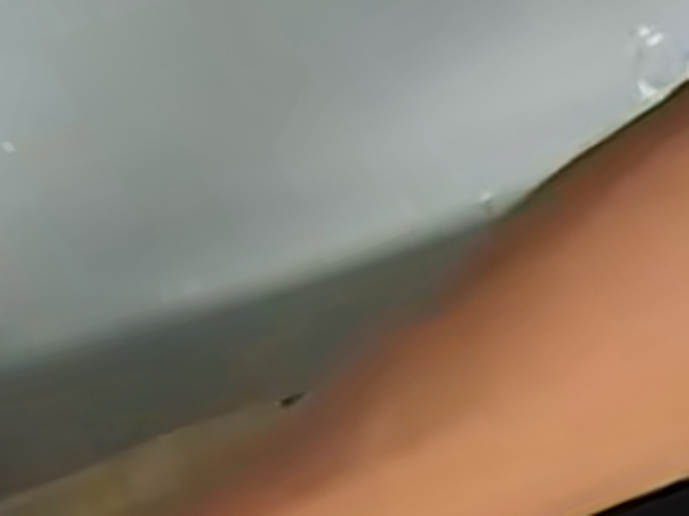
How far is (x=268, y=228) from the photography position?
0.64m

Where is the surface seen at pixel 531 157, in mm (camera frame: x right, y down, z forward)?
(77, -41, 657)

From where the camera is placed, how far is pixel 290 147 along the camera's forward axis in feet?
2.03

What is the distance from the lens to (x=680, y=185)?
325 millimetres

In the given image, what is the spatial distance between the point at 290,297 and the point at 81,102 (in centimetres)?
13.3

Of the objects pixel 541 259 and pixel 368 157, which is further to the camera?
pixel 368 157

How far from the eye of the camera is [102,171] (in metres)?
0.60

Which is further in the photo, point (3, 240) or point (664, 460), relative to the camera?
point (3, 240)

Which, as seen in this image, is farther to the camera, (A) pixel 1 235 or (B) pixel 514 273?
(A) pixel 1 235

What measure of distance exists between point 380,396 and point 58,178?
256 millimetres

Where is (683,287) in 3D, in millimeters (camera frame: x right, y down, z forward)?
(71, 6, 331)

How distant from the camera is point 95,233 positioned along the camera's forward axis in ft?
2.03

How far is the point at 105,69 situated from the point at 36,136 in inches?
1.44

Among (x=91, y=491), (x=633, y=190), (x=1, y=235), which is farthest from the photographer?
(x=1, y=235)

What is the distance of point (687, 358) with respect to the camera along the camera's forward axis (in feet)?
1.11

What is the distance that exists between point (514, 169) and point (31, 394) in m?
0.21

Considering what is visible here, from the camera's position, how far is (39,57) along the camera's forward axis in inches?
21.83

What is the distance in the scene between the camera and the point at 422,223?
66.3 centimetres

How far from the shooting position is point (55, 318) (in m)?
0.63

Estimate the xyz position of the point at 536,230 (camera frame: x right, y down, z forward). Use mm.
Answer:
(42, -6, 350)

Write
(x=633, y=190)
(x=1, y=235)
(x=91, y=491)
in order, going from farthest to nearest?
1. (x=1, y=235)
2. (x=91, y=491)
3. (x=633, y=190)

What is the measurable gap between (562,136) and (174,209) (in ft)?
0.53

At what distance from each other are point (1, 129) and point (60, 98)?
0.02 metres
